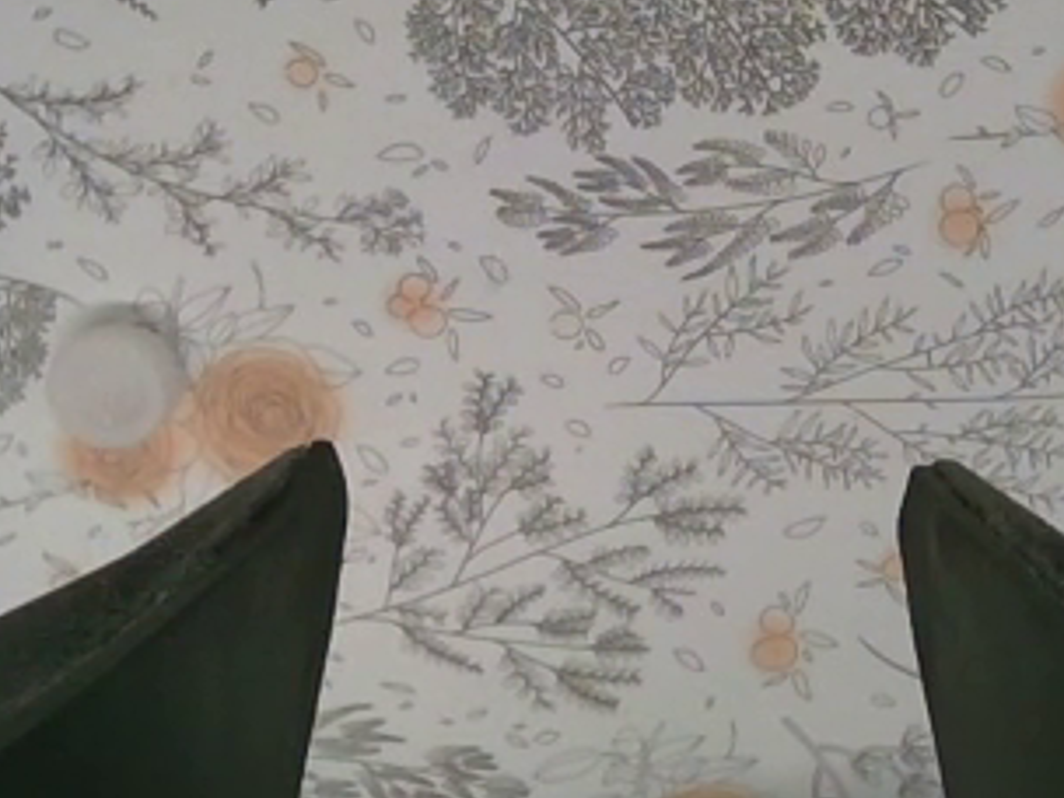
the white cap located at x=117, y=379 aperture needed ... 34 mm
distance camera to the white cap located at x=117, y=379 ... 369 mm
